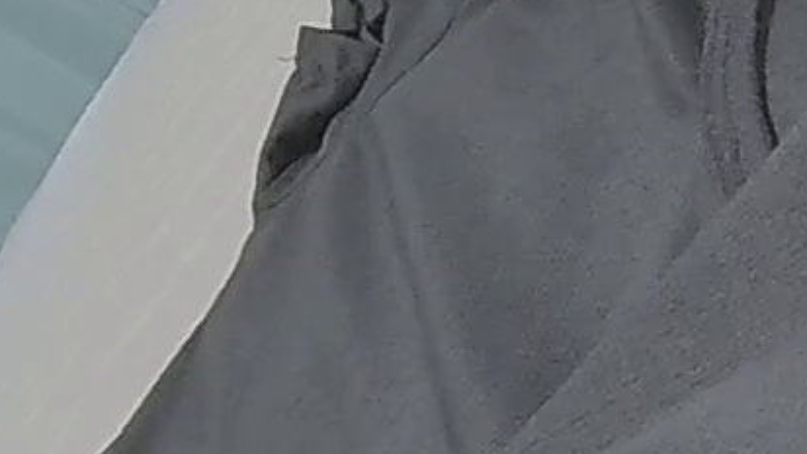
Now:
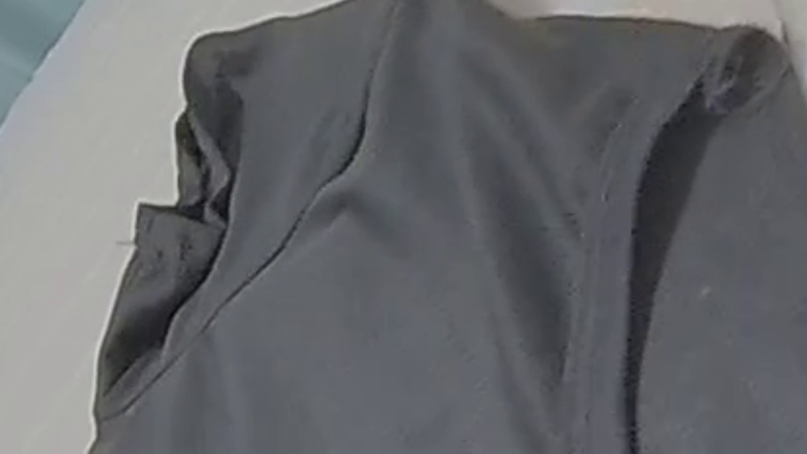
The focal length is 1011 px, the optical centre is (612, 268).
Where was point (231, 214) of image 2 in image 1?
[385, 33]
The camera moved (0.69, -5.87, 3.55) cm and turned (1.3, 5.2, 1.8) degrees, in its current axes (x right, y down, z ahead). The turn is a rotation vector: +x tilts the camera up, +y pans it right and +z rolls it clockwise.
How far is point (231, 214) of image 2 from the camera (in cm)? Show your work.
In image 1: (385, 33)
Lens distortion: too large to triangulate
Estimated depth: about 33.0 cm
